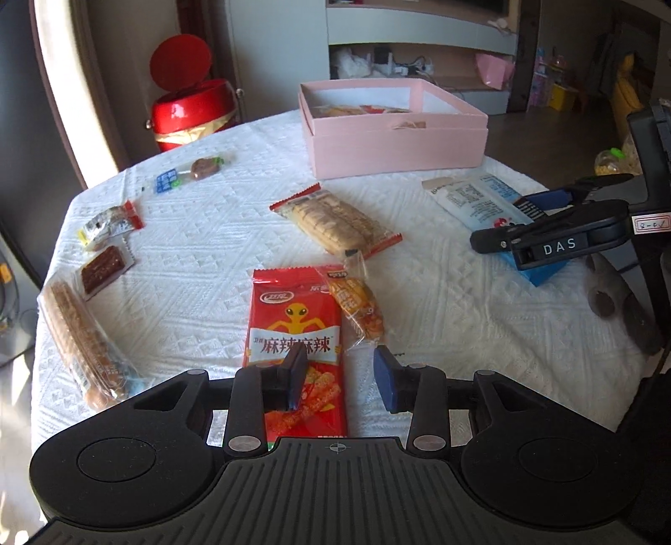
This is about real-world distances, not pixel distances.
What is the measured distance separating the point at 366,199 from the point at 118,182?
1.199 feet

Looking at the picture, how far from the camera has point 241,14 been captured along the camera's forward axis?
87.8 cm

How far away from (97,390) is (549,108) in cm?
396.8

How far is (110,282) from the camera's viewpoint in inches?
8.95

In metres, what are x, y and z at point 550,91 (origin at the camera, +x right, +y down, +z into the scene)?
(2.345, -2.026, 2.380)

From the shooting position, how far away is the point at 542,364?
0.529 feet

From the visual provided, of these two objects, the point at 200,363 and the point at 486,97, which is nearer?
the point at 200,363

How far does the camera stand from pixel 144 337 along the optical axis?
0.620 ft

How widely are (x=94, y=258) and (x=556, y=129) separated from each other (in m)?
3.110

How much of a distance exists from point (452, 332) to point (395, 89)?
16.02 inches

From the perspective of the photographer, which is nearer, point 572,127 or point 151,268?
point 151,268

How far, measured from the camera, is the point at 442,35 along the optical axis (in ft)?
4.555

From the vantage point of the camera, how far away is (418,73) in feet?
5.830

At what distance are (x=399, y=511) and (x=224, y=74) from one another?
150.0cm

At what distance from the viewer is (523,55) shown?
180.4 cm

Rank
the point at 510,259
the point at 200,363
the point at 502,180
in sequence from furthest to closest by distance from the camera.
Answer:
1. the point at 502,180
2. the point at 510,259
3. the point at 200,363

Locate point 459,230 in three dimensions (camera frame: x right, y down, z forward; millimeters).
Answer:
(104, -39, 252)

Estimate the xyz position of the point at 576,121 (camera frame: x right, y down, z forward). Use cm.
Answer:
(261.3, -168.1, 234.4)

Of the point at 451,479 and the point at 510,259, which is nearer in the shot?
the point at 451,479

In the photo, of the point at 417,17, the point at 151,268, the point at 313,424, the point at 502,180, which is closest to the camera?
the point at 313,424

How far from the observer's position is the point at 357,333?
0.183 meters

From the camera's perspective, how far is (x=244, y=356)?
17.6cm

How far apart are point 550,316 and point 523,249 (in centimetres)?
6.3
